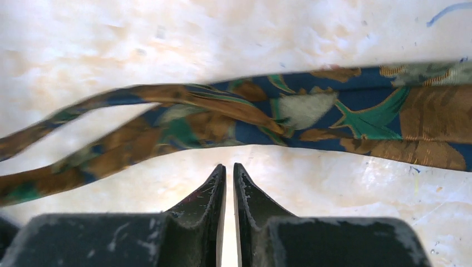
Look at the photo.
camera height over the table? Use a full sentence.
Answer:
The camera is 6.8 inches above the table.
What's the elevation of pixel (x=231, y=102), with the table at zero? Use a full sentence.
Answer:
Pixel (x=231, y=102) is 0.7 inches above the table.
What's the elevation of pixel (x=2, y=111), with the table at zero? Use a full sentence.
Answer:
Pixel (x=2, y=111) is 0.0 inches above the table.
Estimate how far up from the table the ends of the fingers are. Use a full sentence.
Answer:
The tool tip's height over the table is 1.8 inches.
